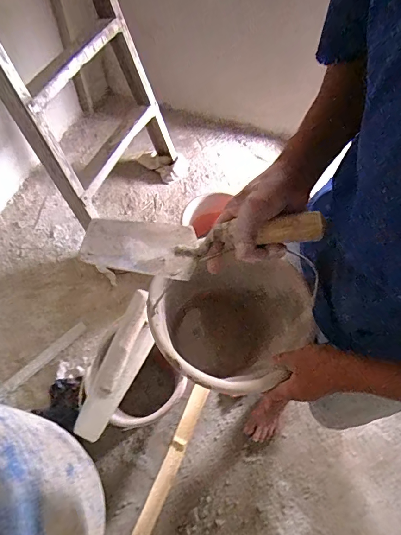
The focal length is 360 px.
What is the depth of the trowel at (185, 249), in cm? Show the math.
Edge pixels: (80, 245), (321, 238)
Physical size ≈ 29.7 cm
Apparent size = √((321 - 80)² + (245 - 238)²) = 241 px
Depth = focal length × physical size / apparent size = 360 × 29.7 / 241 = 44.4 cm
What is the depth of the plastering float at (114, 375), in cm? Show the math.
Edge pixels: (146, 305), (74, 432)
Physical size ≈ 39.8 cm
Apparent size = √((146 - 74)² + (432 - 305)²) = 146 px
Depth = focal length × physical size / apparent size = 360 × 39.8 / 146 = 98.1 cm
